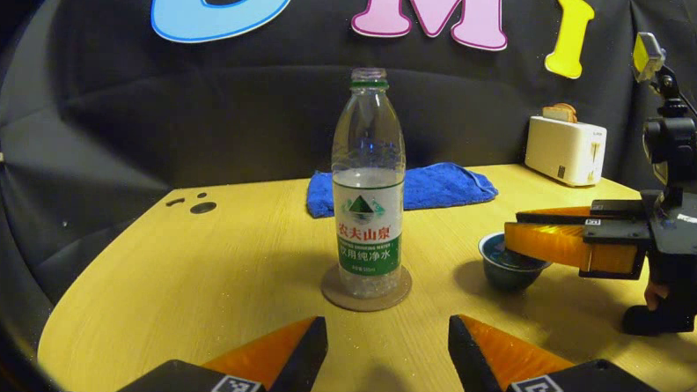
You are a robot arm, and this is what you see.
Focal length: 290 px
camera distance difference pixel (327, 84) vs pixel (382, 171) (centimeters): 27.4
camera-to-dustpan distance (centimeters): No dustpan in view
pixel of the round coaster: (366, 303)
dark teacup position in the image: (511, 264)
